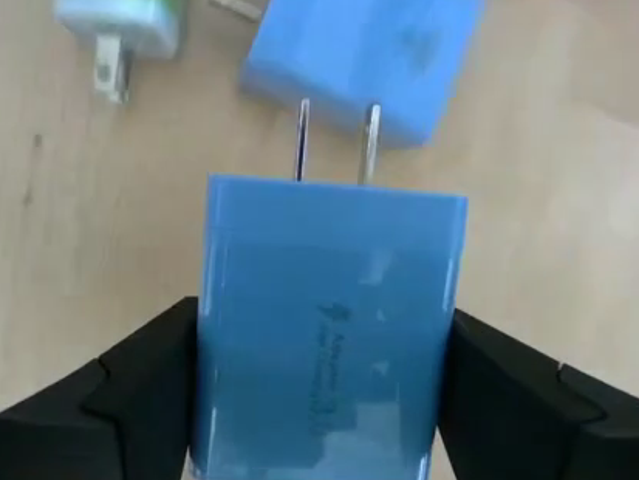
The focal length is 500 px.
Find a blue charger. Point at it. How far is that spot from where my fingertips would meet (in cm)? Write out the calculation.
Where the fingertips would meet: pixel (309, 320), depth ≈ 11.0 cm
Blue charger: pixel (331, 259), depth ≈ 8.6 cm
Forward = object depth − fingertip depth = 8.6 − 11.0 = -2.4 cm
Right of the fingertips ≈ 0.2 cm
Down from the fingertips ≈ -1.5 cm
Total distance = √(forward² + right² + down²) = √((-2.4)² + 0.2² + (-1.5)²) = 2.8 cm
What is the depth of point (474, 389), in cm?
8.0
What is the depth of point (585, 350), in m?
0.181
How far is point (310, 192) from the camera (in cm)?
8.6
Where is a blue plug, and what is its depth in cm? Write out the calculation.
Position in the image: (370, 19)
Opposite edges: (270, 1), (458, 71)
Apparent size = √((458 − 270)² + (71 − 1)²) = 201 px
True size ≈ 5.4 cm
Depth = focal length × true size ÷ apparent size = 500 × 5.4 ÷ 201 = 13.4 cm
